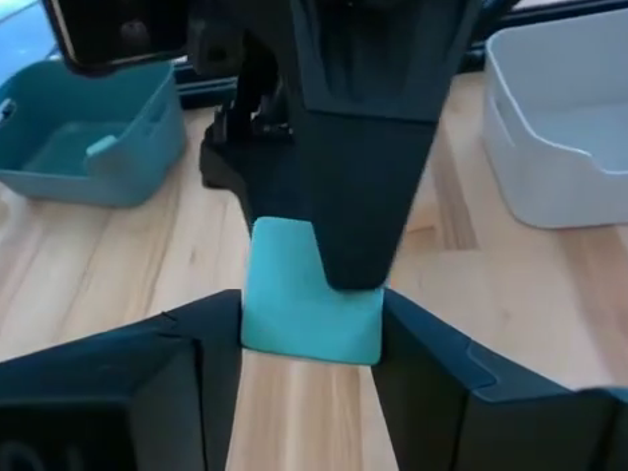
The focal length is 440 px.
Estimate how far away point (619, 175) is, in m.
0.253
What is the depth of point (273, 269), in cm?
9.4
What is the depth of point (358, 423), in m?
0.252
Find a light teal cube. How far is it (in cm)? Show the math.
Position in the image: (312, 304)
Opposite edges: (245, 281), (382, 301)
Size in pixels = sqrt((382 - 245)^2 + (301 - 281)^2) = 138 px
True size ≈ 2.9 cm
Distance = focal length * true size / size in pixels = 440 * 2.9 / 138 = 9.2 cm
